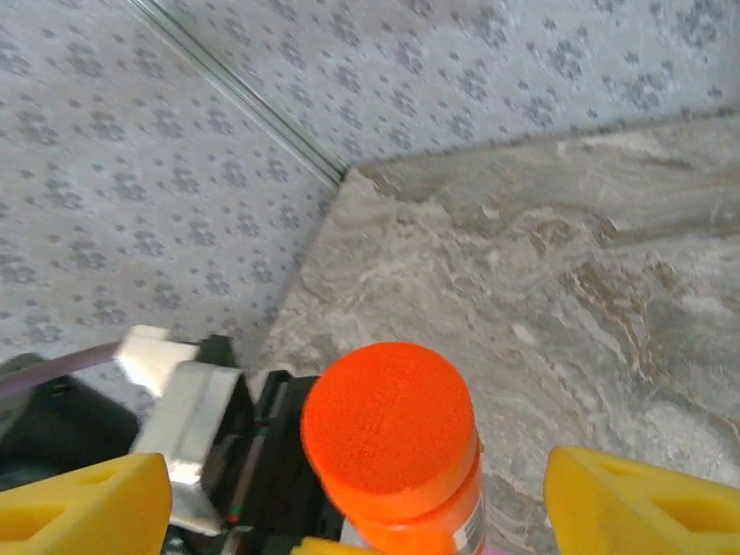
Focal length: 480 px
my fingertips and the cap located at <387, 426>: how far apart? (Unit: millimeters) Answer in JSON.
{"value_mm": 40}
